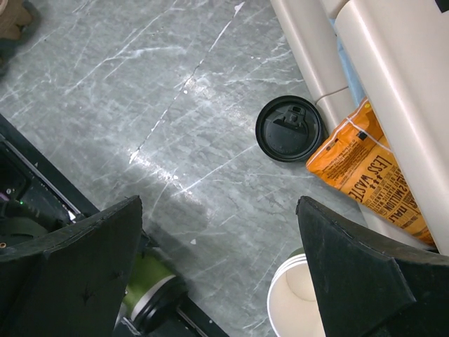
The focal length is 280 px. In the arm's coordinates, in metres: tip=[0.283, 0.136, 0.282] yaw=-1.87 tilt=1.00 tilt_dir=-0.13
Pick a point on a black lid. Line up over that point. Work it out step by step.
Black lid: at (289, 124)
Going straight down, the gripper lands at: (272, 198)
Gap right in the image ≈ 0.027 m
Gap up in the image ≈ 0.105 m
Image right, in the arm's axes = (cos(yaw), sin(yaw)) = (cos(-1.87), sin(-1.87)) = (-0.295, -0.956)
Image up, in the arm's axes = (-sin(yaw), cos(yaw)) = (0.956, -0.295)
Move = gap right × image right + gap up × image up = 0.027 × (-0.295, -0.956) + 0.105 × (0.956, -0.295) = (0.092, -0.057) m
Goal = tip + move = (0.283, 0.136) + (0.092, -0.057) = (0.375, 0.079) m
Length of the move = √(0.092² + (-0.057)²) = 0.108 m
Already lined up (within 0.02 m)? 0.108 ≥ 0.02, so no
